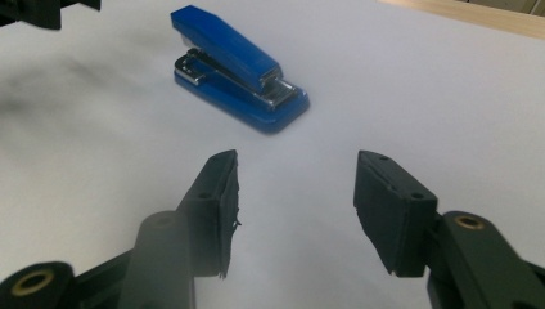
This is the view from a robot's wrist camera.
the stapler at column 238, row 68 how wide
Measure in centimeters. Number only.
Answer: 5.7
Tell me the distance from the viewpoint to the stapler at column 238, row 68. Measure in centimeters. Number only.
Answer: 20.4
